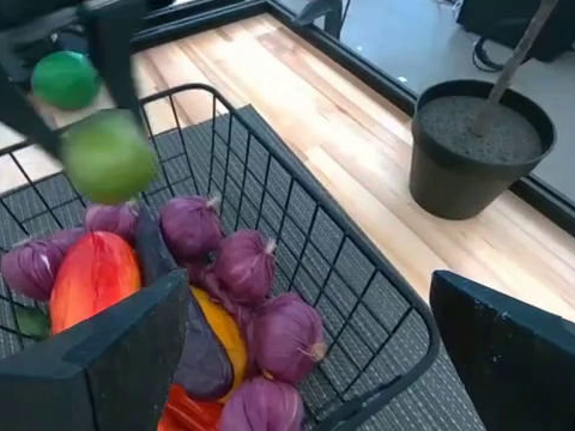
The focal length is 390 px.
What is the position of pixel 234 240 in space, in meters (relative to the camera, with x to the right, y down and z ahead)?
(-0.039, 0.018, 0.280)

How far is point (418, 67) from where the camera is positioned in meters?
2.17

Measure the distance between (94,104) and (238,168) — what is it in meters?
0.23

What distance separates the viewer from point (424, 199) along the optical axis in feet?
1.33

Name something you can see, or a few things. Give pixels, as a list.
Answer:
- eggplant (193, 347)

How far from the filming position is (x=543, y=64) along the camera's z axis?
2.20 m

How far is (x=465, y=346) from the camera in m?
0.09

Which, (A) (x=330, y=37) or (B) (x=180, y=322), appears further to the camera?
(A) (x=330, y=37)

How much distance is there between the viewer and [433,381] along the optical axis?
30.6 cm

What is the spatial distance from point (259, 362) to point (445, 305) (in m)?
0.17

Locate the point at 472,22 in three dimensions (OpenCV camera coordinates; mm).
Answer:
(1125, -1177, 2369)

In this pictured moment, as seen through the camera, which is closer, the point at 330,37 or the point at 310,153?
the point at 310,153

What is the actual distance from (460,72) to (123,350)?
243.6 cm

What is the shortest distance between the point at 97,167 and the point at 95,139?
1.4cm

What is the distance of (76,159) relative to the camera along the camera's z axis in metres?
0.20

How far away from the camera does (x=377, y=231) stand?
399mm

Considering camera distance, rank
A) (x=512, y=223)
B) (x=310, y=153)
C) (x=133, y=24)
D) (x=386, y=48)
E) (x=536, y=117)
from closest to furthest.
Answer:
(x=133, y=24)
(x=536, y=117)
(x=512, y=223)
(x=310, y=153)
(x=386, y=48)

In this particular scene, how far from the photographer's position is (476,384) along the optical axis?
0.09 metres
